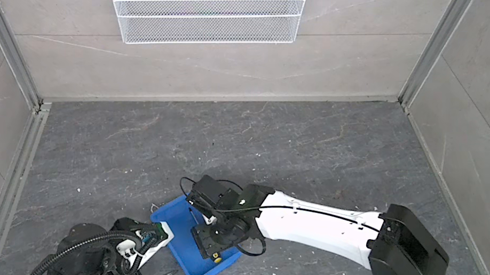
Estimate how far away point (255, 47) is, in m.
1.15
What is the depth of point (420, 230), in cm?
50.5
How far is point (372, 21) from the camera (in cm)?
106.1
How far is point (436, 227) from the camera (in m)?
0.95
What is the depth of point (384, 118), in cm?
119.7
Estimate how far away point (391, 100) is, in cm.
127.4
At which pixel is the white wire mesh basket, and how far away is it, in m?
(259, 12), 0.959 m
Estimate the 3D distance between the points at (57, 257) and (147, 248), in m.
0.15
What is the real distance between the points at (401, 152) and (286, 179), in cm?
35.5
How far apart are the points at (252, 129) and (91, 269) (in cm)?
71.6
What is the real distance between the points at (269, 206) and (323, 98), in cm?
74.8
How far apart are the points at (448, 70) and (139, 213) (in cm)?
93.0
